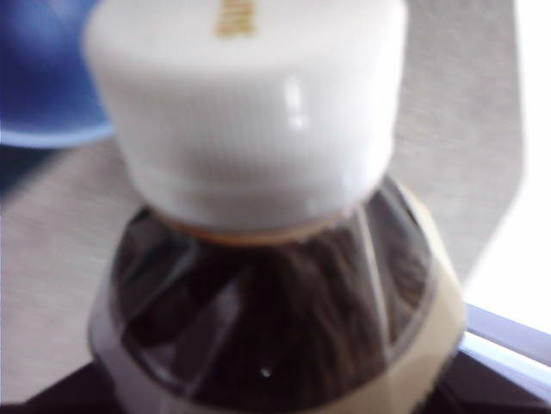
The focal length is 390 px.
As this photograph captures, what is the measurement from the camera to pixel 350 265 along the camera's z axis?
0.233 meters

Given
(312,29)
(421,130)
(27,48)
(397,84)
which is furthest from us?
(421,130)

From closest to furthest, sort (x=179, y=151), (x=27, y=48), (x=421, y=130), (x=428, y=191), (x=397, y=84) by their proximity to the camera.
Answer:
1. (x=27, y=48)
2. (x=179, y=151)
3. (x=397, y=84)
4. (x=421, y=130)
5. (x=428, y=191)

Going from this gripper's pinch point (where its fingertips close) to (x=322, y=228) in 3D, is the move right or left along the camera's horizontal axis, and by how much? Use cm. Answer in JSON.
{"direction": "right", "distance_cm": 2.4}

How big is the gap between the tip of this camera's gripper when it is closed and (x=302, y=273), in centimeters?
3.4

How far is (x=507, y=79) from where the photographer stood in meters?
0.571

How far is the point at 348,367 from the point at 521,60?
0.614 metres

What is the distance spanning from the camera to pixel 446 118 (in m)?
0.473

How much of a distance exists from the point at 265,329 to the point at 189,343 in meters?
0.020

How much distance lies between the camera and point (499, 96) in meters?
0.567

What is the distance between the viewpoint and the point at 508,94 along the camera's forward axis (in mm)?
586

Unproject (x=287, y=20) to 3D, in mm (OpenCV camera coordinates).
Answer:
(4, -135, 285)

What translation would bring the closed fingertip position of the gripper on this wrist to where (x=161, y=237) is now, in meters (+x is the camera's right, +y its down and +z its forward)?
(-0.076, -0.010, 0.118)

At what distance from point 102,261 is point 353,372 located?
185mm

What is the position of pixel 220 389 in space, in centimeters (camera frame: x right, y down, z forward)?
(-1.4, 4.2, 9.0)

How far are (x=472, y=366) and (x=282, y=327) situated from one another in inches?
1.84

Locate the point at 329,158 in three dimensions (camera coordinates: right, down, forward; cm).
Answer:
(3.9, -4.0, 32.5)

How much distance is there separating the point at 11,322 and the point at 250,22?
0.230 m

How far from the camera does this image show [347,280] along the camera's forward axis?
205 millimetres

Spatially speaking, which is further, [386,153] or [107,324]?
[386,153]

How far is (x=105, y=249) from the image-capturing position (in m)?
0.227

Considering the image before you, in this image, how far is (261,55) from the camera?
270mm

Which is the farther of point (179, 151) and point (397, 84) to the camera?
point (397, 84)

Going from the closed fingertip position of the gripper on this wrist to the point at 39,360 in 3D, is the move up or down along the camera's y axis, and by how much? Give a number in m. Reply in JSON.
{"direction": "down", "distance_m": 0.056}

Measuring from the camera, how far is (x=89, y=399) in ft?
0.221

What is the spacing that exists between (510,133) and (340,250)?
549 millimetres

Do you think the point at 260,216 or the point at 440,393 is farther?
the point at 260,216
